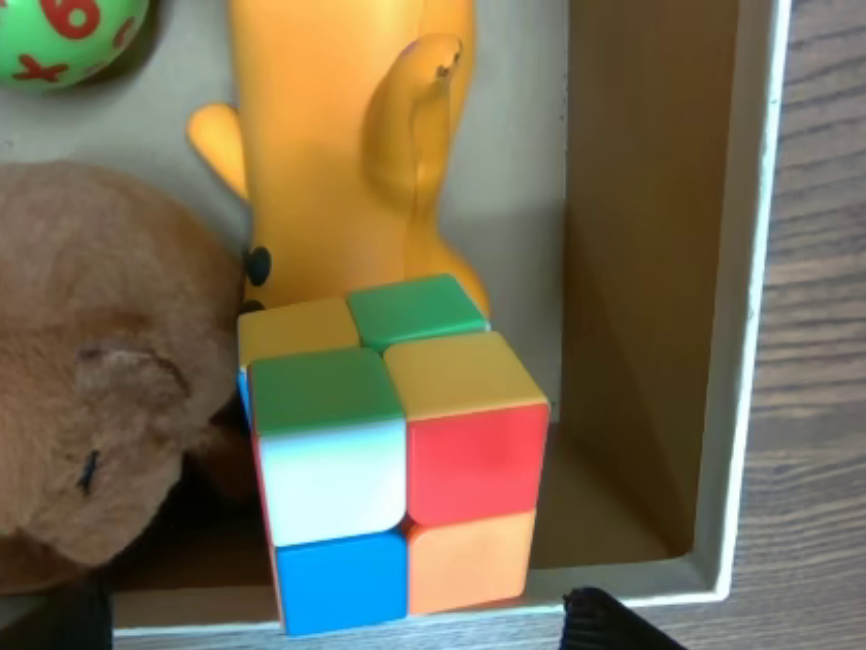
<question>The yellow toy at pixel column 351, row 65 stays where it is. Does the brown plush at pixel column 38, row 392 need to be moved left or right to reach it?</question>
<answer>Right</answer>
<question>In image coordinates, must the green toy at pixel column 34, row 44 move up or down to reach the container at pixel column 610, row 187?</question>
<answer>Down</answer>
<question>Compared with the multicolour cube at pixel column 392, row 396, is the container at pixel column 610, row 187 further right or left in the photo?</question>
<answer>Right</answer>
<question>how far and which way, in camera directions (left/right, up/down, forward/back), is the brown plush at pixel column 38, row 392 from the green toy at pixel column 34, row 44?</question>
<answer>Right: 1.4 cm; down: 8.0 cm; back: 2.9 cm</answer>
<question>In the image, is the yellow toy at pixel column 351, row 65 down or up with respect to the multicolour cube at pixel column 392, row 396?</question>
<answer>Up</answer>
